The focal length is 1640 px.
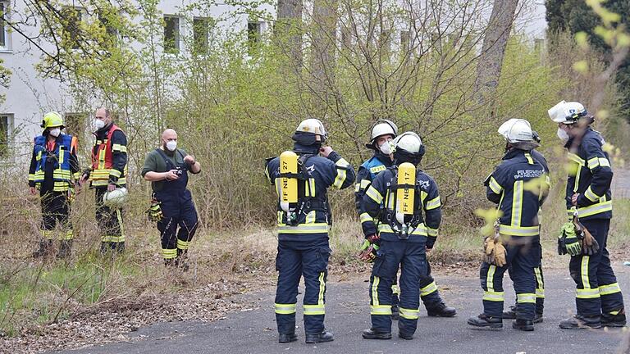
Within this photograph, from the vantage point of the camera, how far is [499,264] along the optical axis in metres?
15.0

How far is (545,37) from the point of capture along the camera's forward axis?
51.5m

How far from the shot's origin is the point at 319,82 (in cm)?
2466

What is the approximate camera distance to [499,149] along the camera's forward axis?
24.5m

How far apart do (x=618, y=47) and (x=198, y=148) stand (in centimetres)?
2577

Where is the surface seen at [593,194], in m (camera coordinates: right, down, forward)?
(2.50, 0.16, 14.68)

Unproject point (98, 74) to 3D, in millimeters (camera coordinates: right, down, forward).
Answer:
(-3694, -1760, 27984)

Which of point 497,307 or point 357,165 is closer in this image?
point 497,307

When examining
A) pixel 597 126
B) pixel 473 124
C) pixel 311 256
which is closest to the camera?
pixel 311 256

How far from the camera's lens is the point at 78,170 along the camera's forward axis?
22.6m

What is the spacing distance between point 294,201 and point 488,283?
2.18 m

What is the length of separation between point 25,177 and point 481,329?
13.6 meters

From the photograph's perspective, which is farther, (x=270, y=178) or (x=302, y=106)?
(x=302, y=106)

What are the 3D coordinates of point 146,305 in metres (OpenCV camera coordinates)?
(-1.77, 1.35, 17.19)

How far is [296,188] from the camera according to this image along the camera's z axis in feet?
47.4

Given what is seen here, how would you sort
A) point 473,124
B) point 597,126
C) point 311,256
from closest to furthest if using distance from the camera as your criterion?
1. point 311,256
2. point 473,124
3. point 597,126

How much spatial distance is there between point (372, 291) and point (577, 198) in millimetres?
2081

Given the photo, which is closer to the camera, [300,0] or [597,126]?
[300,0]

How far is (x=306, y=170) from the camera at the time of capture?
47.6 feet

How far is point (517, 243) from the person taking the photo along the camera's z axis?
1498cm

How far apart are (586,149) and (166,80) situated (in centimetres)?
1797

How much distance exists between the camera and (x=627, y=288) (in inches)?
782

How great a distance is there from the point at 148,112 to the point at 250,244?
262 inches
